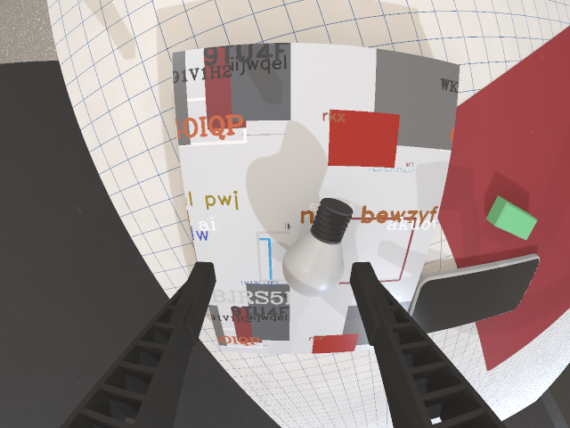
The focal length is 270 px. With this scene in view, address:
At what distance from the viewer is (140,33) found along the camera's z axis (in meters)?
0.12

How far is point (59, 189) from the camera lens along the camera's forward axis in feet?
0.99

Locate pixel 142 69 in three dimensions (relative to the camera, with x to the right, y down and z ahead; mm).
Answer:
(-86, -86, 129)

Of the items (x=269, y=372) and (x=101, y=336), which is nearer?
(x=269, y=372)

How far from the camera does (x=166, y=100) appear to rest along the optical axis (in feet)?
0.46

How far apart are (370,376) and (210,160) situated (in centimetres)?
29.0

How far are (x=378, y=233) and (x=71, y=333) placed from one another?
0.39 m

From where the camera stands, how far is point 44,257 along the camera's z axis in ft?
0.83

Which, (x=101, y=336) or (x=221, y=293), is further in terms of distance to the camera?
(x=101, y=336)

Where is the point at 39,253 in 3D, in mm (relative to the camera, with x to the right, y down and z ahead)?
(-323, 52, 246)

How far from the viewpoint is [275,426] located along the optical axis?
81.4cm

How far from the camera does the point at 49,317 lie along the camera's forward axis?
0.763ft

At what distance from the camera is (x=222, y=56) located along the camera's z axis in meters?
0.11

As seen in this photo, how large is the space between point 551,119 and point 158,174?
30.4cm

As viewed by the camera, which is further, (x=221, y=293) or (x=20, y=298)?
(x=20, y=298)

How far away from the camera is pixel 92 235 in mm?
356

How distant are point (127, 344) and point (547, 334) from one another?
72.1 centimetres
